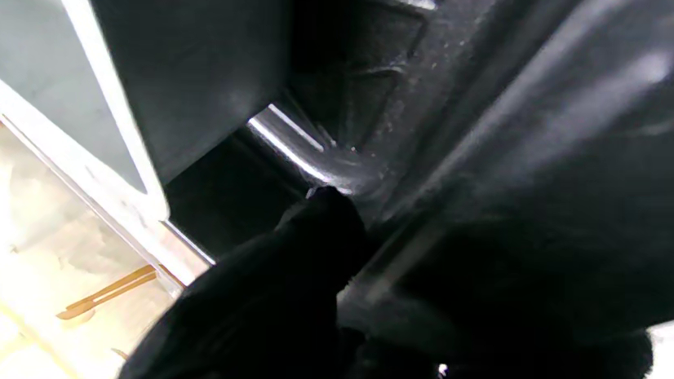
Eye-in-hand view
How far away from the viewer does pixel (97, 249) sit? 71.2 centimeters
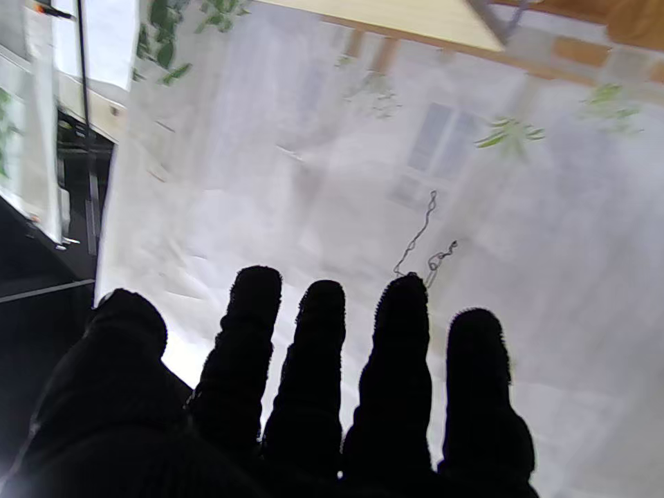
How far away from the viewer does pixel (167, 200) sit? 91.9 centimeters
